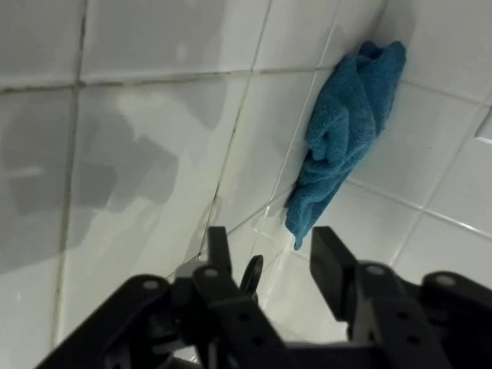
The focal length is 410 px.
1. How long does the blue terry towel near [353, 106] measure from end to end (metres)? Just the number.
0.200
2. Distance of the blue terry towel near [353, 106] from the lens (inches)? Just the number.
13.2
